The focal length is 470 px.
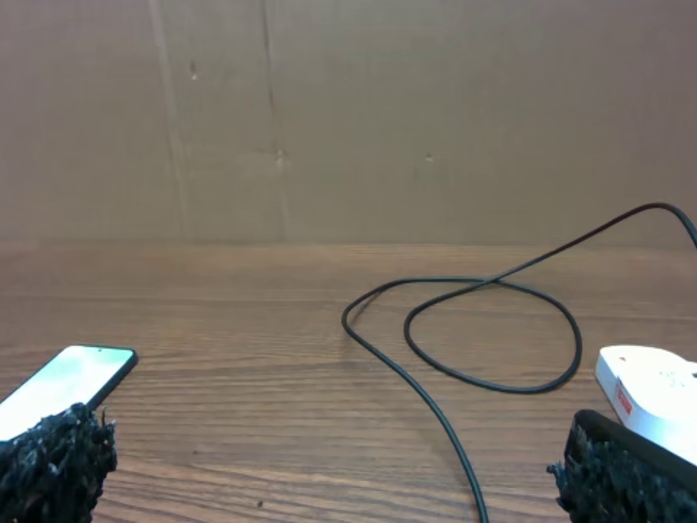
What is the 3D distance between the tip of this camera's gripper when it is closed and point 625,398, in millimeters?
274

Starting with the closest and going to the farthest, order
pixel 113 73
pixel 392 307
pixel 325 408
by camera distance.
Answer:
1. pixel 325 408
2. pixel 392 307
3. pixel 113 73

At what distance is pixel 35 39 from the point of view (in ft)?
1.937

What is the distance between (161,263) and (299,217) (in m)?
0.191

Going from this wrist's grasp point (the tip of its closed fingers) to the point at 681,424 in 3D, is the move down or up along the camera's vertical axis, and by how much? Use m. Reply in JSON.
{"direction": "down", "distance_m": 0.060}

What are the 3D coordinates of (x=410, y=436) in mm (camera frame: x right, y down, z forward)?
(43, 123, 333)

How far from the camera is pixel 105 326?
48.0 centimetres

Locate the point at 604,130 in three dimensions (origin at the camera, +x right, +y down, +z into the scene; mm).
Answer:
(299, -153, 551)

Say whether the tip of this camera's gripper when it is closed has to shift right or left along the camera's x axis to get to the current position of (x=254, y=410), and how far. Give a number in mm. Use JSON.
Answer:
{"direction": "left", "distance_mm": 70}

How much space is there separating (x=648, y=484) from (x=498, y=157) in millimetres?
550

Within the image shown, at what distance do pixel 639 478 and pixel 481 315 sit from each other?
407mm

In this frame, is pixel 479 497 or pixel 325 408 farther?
pixel 325 408

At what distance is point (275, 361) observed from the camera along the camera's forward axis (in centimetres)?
41.7

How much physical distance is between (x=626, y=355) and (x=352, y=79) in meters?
0.410

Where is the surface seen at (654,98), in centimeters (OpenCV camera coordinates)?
(34.4, -18.4, 53.2)

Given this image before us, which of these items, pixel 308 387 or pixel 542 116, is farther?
pixel 542 116

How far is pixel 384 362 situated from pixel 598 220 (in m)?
0.364

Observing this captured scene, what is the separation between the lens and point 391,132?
0.584 meters

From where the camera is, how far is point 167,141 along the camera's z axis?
0.623m

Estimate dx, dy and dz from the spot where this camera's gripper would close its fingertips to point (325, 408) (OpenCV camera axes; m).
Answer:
(-0.015, 0.079, 0.267)

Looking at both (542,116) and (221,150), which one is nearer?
(542,116)

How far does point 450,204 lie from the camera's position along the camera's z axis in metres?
0.609

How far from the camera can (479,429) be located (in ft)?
1.109

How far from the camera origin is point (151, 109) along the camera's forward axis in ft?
1.996

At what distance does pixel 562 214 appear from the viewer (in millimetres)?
596

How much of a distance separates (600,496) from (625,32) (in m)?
0.574

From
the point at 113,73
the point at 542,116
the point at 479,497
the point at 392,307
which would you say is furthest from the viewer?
the point at 113,73
